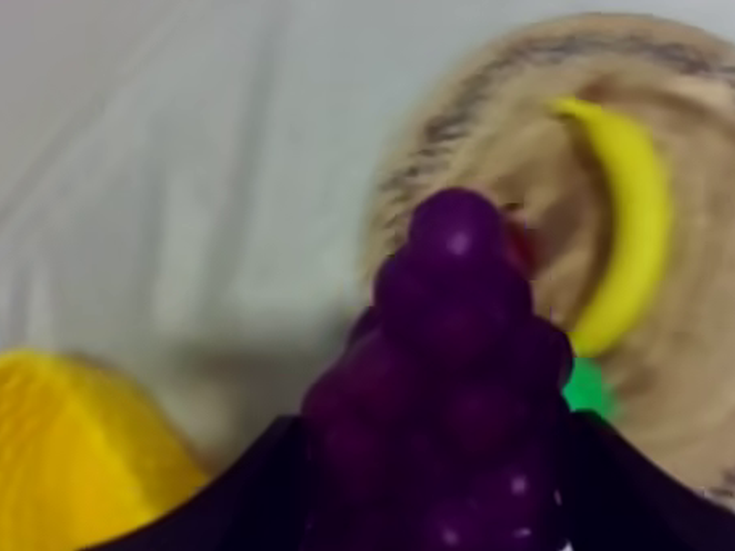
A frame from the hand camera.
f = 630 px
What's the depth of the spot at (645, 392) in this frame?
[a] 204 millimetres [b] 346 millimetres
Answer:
b
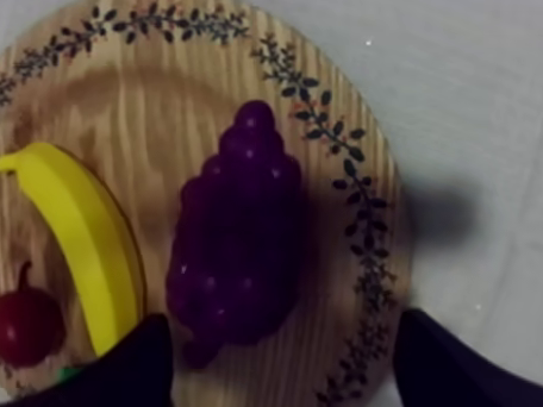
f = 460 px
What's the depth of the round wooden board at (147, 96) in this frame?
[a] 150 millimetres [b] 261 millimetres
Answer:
b
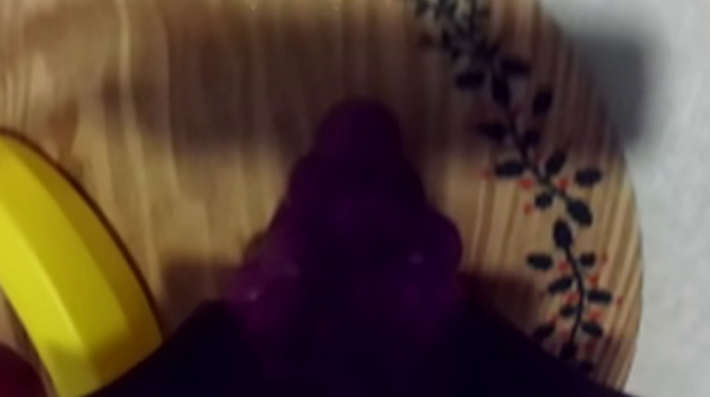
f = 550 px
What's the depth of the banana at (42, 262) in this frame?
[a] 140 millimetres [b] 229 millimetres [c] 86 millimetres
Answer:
a
